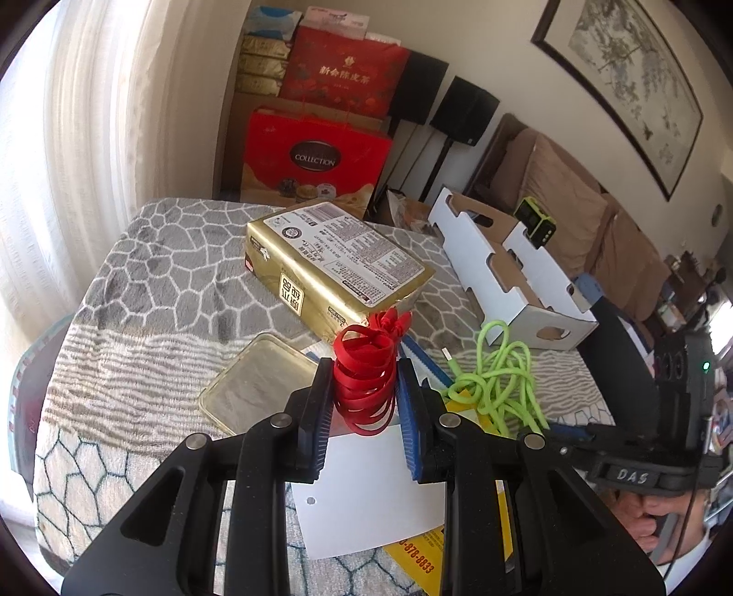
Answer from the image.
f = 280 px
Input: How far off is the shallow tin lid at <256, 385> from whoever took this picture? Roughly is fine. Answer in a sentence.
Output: The distance from the camera to the shallow tin lid at <256, 385> is 17 centimeters.
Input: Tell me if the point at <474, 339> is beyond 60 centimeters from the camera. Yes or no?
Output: no
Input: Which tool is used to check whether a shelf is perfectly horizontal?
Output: A spirit level
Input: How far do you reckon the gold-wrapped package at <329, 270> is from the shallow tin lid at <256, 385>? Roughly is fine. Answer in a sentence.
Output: A string stretched from the gold-wrapped package at <329, 270> to the shallow tin lid at <256, 385> would measure 9 centimeters.
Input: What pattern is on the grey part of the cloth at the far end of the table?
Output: Pale, irregular net-like cells
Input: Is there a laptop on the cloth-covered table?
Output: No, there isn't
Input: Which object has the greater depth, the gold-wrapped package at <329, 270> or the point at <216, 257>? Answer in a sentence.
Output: Ranking the gold-wrapped package at <329, 270> and the point at <216, 257> by depth, the farther comes out as the point at <216, 257>.
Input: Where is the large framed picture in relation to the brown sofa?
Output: The framed picture hangs on the wall above the brown sofa.
